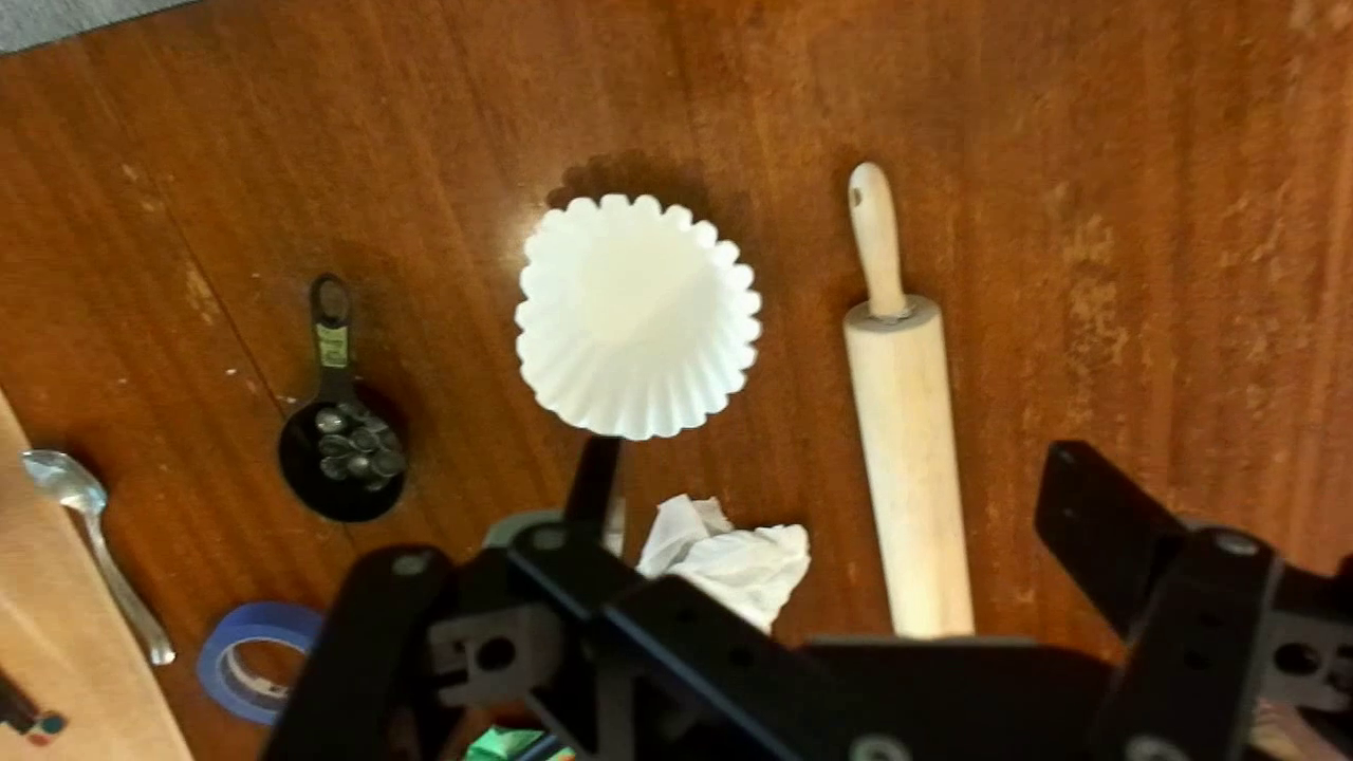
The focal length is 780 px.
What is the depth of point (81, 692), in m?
0.62
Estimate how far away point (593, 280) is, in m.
0.48
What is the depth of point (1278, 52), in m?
0.44
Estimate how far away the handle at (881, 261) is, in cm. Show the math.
Real span ≈ 9.5 cm
Endpoints: (863, 164), (893, 321)
Apparent span = √((893 − 863)² + (321 − 164)²) = 160 px
Depth = focal length × real span ÷ apparent span = 780 × 9.5 ÷ 160 = 46.3 cm
